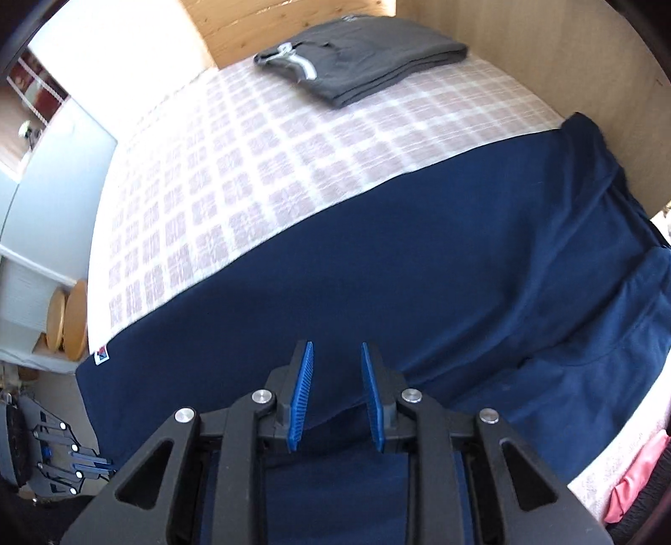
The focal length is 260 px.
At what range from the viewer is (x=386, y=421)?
71 millimetres

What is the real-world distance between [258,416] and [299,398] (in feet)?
0.055

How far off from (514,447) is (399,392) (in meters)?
0.046

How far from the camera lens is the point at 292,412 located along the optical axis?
74 millimetres

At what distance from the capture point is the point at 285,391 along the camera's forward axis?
82mm

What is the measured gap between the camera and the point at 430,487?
0.043 metres

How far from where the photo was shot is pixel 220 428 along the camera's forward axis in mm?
64

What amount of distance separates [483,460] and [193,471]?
0.085m

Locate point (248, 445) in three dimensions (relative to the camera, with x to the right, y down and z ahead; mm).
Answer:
(-24, 47, 57)

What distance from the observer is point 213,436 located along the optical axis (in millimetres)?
62

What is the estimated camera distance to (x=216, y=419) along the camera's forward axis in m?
0.068

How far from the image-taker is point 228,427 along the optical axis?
2.43 inches

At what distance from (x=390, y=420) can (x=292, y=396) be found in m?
0.034

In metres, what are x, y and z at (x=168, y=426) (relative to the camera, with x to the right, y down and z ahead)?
(-0.053, 0.048, 0.058)
